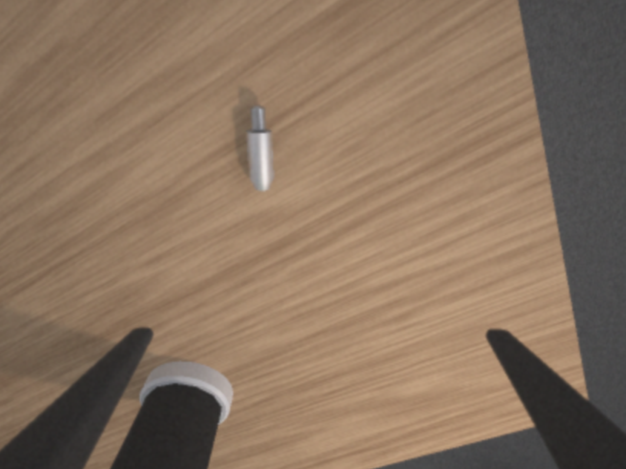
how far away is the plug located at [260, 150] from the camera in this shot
around 0.189 metres
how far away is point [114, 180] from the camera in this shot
around 0.211 metres
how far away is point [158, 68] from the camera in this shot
around 0.182 metres
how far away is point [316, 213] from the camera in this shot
around 0.225 metres
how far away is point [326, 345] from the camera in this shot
around 0.288 metres
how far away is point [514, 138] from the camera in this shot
around 0.204 metres
